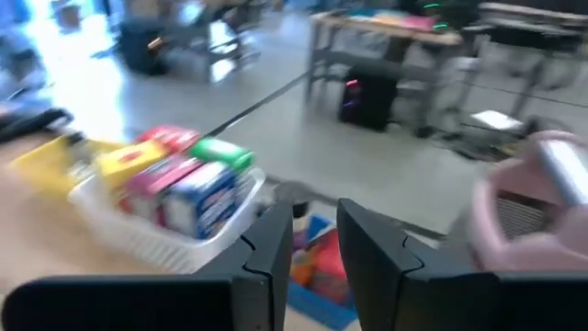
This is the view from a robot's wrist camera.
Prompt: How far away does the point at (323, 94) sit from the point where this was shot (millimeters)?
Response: 3410 mm

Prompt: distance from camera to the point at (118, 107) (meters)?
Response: 2.631 m

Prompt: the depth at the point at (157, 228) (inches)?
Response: 12.5 in

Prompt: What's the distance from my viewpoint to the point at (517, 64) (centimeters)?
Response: 369.0 cm

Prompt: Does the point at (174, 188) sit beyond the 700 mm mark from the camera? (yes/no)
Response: No

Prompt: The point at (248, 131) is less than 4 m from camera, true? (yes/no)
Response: Yes

